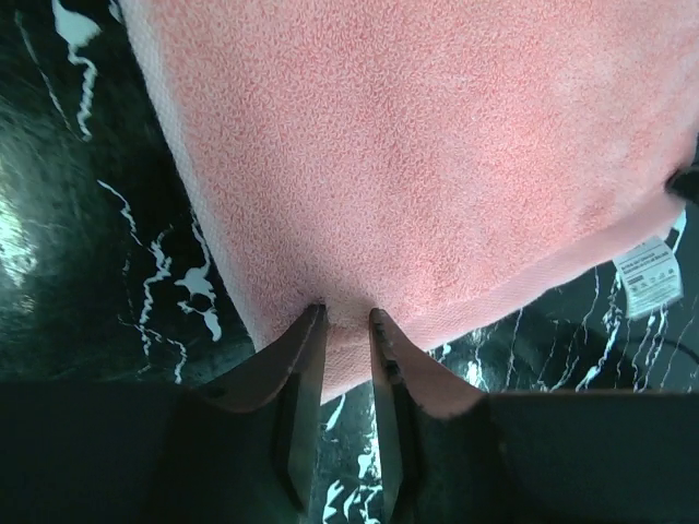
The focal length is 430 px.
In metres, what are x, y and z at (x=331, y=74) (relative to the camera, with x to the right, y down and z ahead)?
(-0.006, -0.055, 0.122)

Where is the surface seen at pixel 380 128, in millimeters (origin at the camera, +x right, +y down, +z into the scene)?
(9, -44, 135)

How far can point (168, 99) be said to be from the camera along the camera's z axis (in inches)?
4.20

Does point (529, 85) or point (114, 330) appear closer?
point (114, 330)

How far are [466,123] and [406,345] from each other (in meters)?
0.086

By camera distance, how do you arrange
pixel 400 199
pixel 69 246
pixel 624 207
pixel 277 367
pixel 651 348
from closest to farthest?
pixel 277 367, pixel 69 246, pixel 400 199, pixel 624 207, pixel 651 348

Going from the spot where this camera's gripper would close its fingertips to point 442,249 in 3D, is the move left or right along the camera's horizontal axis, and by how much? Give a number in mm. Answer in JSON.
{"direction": "right", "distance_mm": 37}

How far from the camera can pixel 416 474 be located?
0.191 feet

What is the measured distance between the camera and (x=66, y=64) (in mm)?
98

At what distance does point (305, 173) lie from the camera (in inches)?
5.08

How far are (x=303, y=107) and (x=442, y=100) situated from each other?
49 millimetres

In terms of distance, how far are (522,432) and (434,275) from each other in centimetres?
13.2

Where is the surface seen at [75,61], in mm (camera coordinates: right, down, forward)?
(-64, -48, 98)

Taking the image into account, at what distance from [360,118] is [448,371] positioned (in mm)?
81

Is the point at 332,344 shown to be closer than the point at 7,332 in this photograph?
No

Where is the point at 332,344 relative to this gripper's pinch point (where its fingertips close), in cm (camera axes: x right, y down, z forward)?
(-0.5, 0.9, 0.6)

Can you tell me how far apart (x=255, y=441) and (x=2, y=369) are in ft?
0.342

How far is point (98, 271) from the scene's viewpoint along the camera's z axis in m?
0.116

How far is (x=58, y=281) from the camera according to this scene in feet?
0.370

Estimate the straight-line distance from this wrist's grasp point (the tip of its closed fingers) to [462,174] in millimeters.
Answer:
68

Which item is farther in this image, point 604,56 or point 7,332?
point 604,56

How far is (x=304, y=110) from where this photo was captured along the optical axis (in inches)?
4.82

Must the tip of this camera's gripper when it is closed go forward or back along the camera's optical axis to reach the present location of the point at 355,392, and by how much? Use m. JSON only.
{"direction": "forward", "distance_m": 0.028}

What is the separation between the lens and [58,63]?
9.7 cm

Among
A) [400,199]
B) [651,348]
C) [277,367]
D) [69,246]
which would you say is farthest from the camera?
[651,348]

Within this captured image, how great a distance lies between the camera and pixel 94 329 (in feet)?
0.398

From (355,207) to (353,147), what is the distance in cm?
1.9
